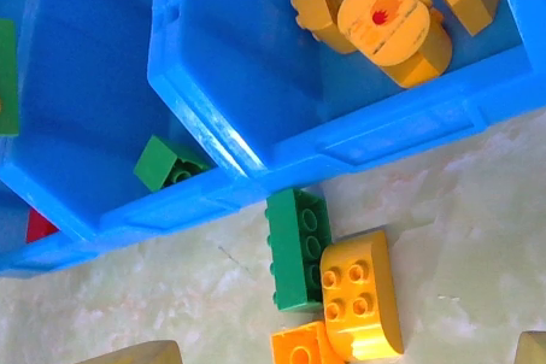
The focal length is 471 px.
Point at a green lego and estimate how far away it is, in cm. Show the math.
Location: (298, 247)
Edges: (294, 187), (306, 307)
Apparent span = √((306 − 294)² + (307 − 187)²) = 121 px
Actual span ≈ 6.4 cm
Depth = focal length × actual span / apparent span = 471 × 6.4 / 121 = 24.9 cm
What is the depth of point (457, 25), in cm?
25.6
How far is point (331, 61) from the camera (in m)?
0.302
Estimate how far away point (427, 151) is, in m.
0.251
